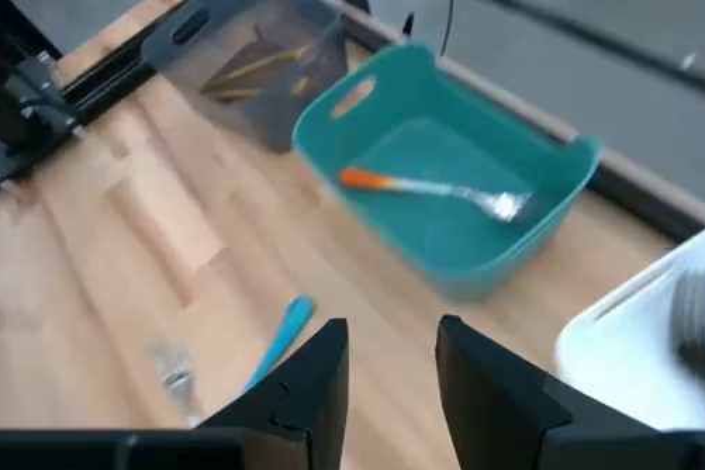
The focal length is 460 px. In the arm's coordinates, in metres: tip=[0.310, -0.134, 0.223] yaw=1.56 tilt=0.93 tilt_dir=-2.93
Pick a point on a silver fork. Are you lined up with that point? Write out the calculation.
Silver fork: pixel (697, 282)
Going straight down, the gripper lands at: (468, 455)
Error right in the picture ≈ 0.153 m
Error up in the picture ≈ 0.090 m
Picture right, in the arm's axes = (cos(yaw), sin(yaw)) = (cos(1.56), sin(1.56)) = (0.011, 1.000)
Picture up, in the arm's axes = (-sin(yaw), cos(yaw)) = (-1.000, 0.011)
Move = error right · picture right + error up · picture up = 0.153 · (0.011, 1.000) + 0.090 · (-1.000, 0.011) = (-0.088, 0.154) m
Goal = tip + move = (0.310, -0.134) + (-0.088, 0.154) = (0.222, 0.020) m
Length of the move = √((-0.088)² + 0.154²) = 0.177 m
Lined up (within 0.02 m)? 0.177 ≥ 0.02, so no
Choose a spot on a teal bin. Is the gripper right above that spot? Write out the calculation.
Teal bin: pixel (418, 128)
Going straight down, the gripper lands at: (468, 455)
Error right in the picture ≈ -0.009 m
Error up in the picture ≈ 0.283 m
Picture right, in the arm's axes = (cos(yaw), sin(yaw)) = (cos(1.56), sin(1.56)) = (0.011, 1.000)
Picture up, in the arm's axes = (-sin(yaw), cos(yaw)) = (-1.000, 0.011)
Move = error right · picture right + error up · picture up = -0.009 · (0.011, 1.000) + 0.283 · (-1.000, 0.011) = (-0.283, -0.006) m
Goal = tip + move = (0.310, -0.134) + (-0.283, -0.006) = (0.027, -0.140) m
Length of the move = √((-0.283)² + (-0.006)²) = 0.283 m
Lined up (within 0.02 m)? 0.283 ≥ 0.02, so no
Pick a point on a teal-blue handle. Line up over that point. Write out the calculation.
Teal-blue handle: pixel (299, 310)
Going straight down, the gripper lands at: (468, 455)
Error right in the picture ≈ -0.123 m
Error up in the picture ≈ 0.115 m
Picture right, in the arm's axes = (cos(yaw), sin(yaw)) = (cos(1.56), sin(1.56)) = (0.011, 1.000)
Picture up, in the arm's axes = (-sin(yaw), cos(yaw)) = (-1.000, 0.011)
Move = error right · picture right + error up · picture up = -0.123 · (0.011, 1.000) + 0.115 · (-1.000, 0.011) = (-0.116, -0.122) m
Goal = tip + move = (0.310, -0.134) + (-0.116, -0.122) = (0.194, -0.256) m
Length of the move = √((-0.116)² + (-0.122)²) = 0.168 m
Lined up before moving (within 0.02 m)? 0.168 ≥ 0.02, so no
